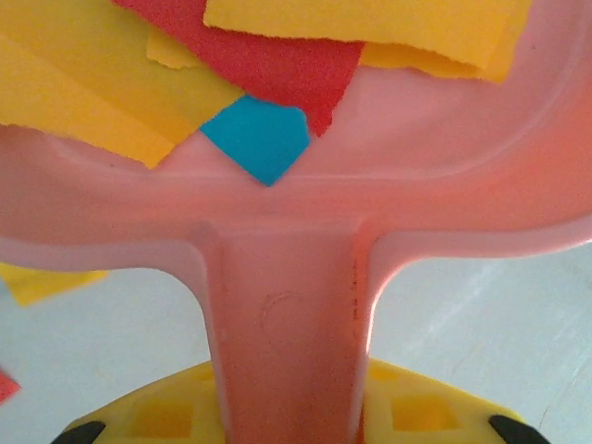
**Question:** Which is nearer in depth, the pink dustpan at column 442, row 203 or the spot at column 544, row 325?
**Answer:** The pink dustpan at column 442, row 203 is closest.

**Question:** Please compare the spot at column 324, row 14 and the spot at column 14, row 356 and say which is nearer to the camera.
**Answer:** Going with the spot at column 324, row 14.

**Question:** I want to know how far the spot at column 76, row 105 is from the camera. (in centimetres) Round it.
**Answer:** About 8 cm from the camera.

